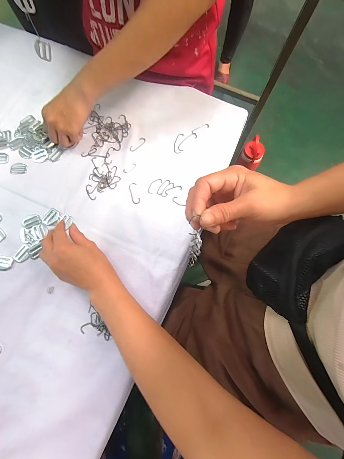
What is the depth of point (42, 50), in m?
0.340
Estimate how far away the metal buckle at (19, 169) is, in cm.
40.5
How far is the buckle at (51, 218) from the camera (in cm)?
37.7
